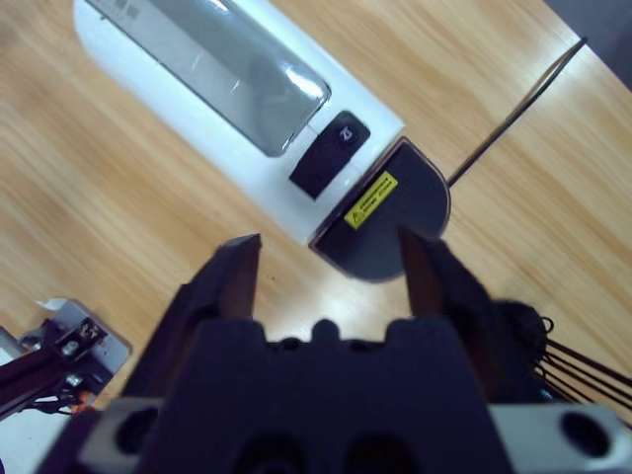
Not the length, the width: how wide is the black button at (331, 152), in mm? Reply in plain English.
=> The real-world width of the black button at (331, 152) is close to 20 millimeters.
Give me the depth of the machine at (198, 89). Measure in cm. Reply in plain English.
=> The machine at (198, 89) sits 15.8 centimeters from the camera.
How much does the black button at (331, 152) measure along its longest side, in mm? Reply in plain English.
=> The actual length of the black button at (331, 152) is close to 47 millimeters.
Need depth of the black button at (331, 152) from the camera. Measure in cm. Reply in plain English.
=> The estimated depth of the black button at (331, 152) from the camera is 15.6 centimeters.
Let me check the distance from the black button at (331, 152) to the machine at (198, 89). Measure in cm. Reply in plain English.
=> The black button at (331, 152) and the machine at (198, 89) are 8.0 centimeters apart.
